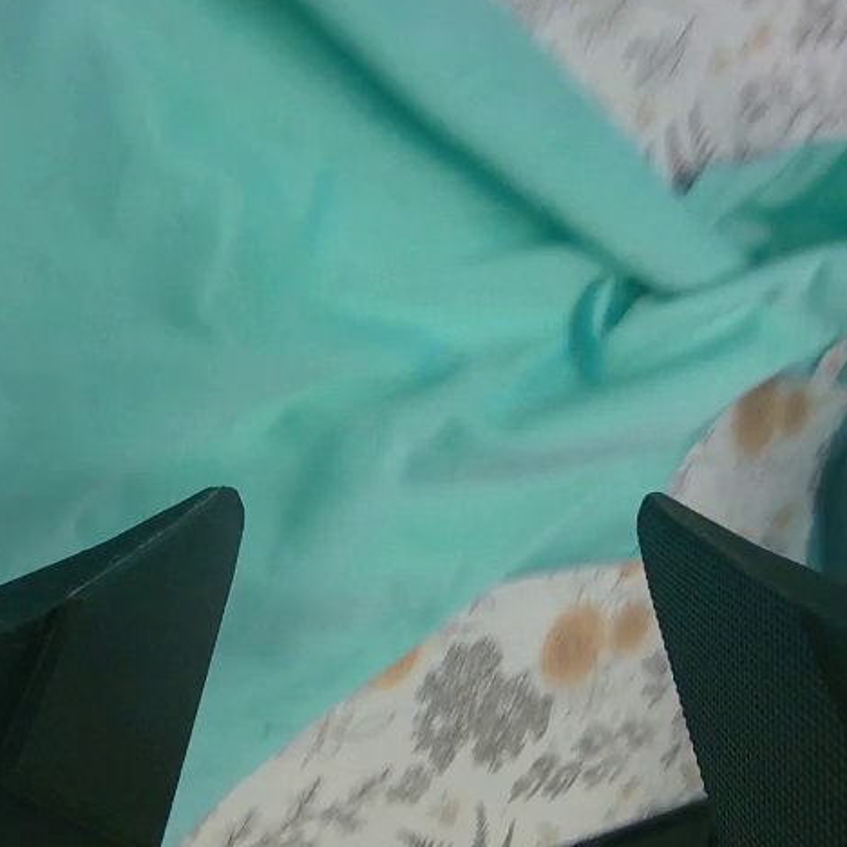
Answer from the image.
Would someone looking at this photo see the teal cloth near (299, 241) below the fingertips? No.
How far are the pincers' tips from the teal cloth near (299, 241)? The distance from the fingertips to the teal cloth near (299, 241) is 0.124 m.
